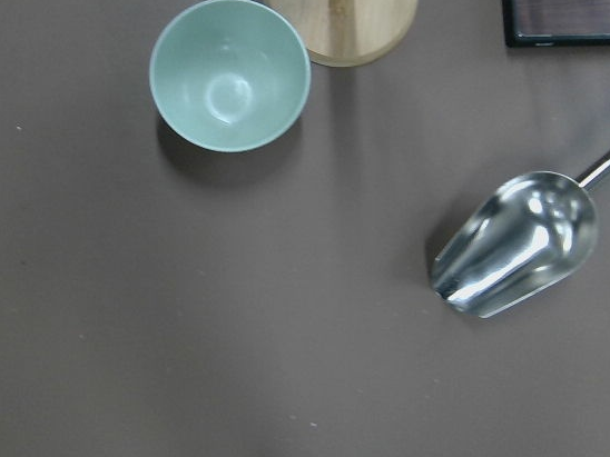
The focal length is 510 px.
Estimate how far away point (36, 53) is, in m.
0.482
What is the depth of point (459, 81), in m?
0.493
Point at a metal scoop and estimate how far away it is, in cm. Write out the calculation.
Pixel: (530, 236)
Opposite edges: (508, 181), (561, 278)
Span in pixels = sqrt((561 - 508)**2 + (278 - 181)**2) = 111 px
Actual span ~ 9.6 cm
Distance = focal length * actual span / span in pixels = 510 * 9.6 / 111 = 44.1 cm
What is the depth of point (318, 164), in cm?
48.0
